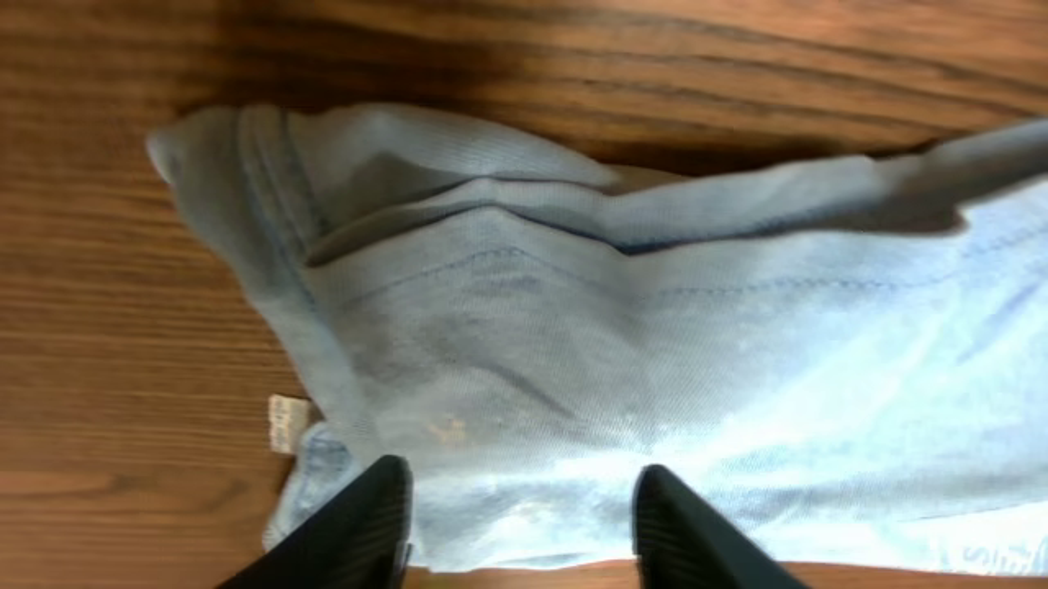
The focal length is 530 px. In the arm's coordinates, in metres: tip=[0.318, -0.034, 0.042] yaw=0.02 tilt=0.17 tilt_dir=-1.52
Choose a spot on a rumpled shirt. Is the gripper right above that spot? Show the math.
Rumpled shirt: pixel (623, 328)
Where the gripper would land: (521, 339)
Gap right in the image ≈ 0.024 m
Gap up in the image ≈ 0.002 m
Image right, in the arm's axes = (cos(yaw), sin(yaw)) = (cos(0.02), sin(0.02)) = (1.000, 0.020)
Image up, in the arm's axes = (-sin(yaw), cos(yaw)) = (-0.020, 1.000)
Move = gap right · image right + gap up · image up = 0.024 · (1.000, 0.020) + 0.002 · (-0.020, 1.000) = (0.024, 0.002) m
Goal = tip + move = (0.318, -0.034) + (0.024, 0.002) = (0.342, -0.032) m
Length of the move = √(0.024² + 0.002²) = 0.024 m
Lined up (within 0.02 m)? 0.024 ≥ 0.02, so no
